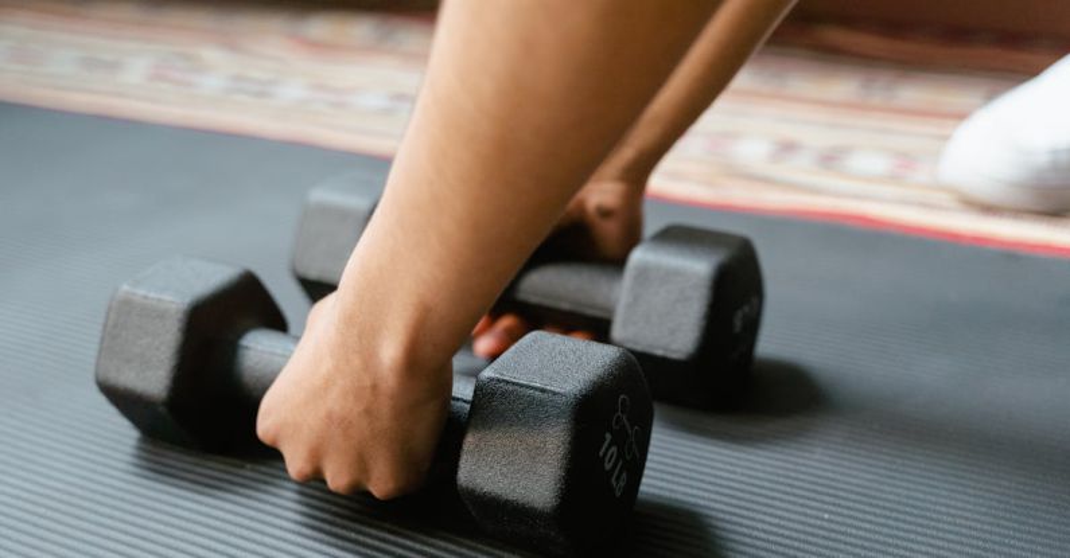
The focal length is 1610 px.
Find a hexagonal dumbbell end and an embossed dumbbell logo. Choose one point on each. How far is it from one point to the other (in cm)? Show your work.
Hexagonal dumbbell end: at (185, 351), depth ≈ 75.4 cm
Embossed dumbbell logo: at (613, 451), depth ≈ 69.5 cm
Offset across the image ≈ 20.2 cm
Depth offset = 75.4 - 69.5 = 5.9 cm
Total distance = sqrt(offset across the image^2 + depth offset^2) = sqrt(20.2^2 + 5.9^2) = 21.0 cm
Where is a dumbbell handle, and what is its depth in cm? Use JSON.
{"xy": [280, 347], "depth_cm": 76.3}
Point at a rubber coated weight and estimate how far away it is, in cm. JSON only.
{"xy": [617, 303], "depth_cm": 83.8}
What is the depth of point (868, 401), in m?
0.835
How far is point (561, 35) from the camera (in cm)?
56.4
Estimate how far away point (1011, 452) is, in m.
0.788
